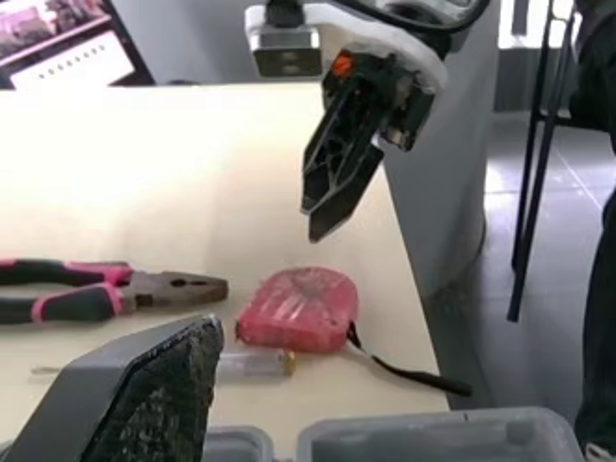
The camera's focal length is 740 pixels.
Of the spot at (397, 295) and the spot at (198, 436), the one nearer the lens is the spot at (198, 436).
The straight-line distance between the spot at (107, 13) and the spot at (153, 418) is 1051 millimeters.
The spot at (107, 13) lies at roughly 1052 millimeters from the camera.
distance from the spot at (198, 436) to the spot at (125, 218) is roughly 409 millimeters
Measured point to point, the spot at (309, 159) and the spot at (397, 295) are 90 millimeters apart.
